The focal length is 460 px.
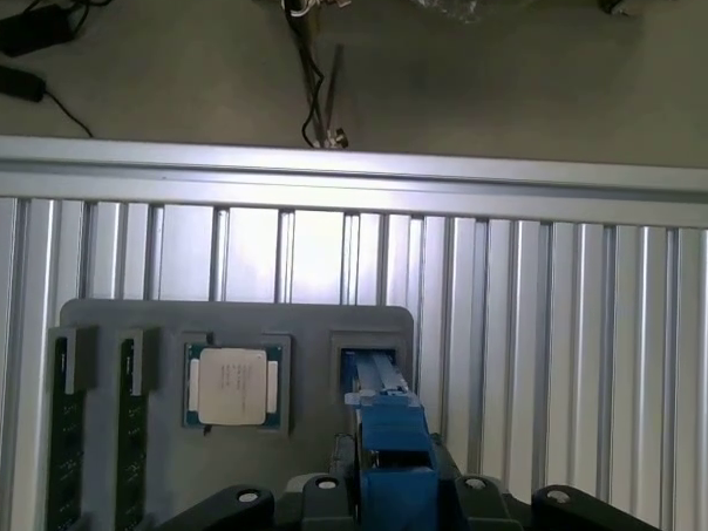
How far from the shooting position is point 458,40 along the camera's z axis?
1.151m

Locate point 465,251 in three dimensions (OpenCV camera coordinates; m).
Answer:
(0.068, -0.009, 0.281)

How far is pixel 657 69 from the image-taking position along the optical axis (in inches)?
46.36

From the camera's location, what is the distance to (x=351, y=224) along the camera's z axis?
0.921ft

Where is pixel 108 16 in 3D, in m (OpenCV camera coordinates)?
(-0.597, -0.605, 1.112)

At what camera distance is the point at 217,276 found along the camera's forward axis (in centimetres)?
27.7

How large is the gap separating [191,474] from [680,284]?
316mm

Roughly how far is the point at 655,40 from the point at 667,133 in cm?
24.5

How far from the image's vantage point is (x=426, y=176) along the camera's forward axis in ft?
0.926

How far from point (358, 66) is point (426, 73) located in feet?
0.554

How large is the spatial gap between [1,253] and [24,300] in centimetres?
3.1

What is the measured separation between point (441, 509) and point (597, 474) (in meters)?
0.214

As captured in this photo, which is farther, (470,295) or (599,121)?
(599,121)

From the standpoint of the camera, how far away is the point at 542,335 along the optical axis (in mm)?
280

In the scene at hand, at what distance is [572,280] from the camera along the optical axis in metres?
0.283

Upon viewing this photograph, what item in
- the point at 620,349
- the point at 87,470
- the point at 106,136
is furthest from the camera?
the point at 106,136

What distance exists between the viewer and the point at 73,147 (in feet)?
0.899

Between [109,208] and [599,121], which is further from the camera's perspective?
[599,121]

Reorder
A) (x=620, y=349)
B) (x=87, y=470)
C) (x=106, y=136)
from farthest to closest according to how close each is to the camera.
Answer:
(x=106, y=136)
(x=620, y=349)
(x=87, y=470)

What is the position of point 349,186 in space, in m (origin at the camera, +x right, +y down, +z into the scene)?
(-0.003, -0.048, 0.281)

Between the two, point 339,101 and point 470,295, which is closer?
point 470,295

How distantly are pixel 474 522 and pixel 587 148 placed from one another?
4.089 feet

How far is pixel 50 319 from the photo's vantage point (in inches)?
10.66
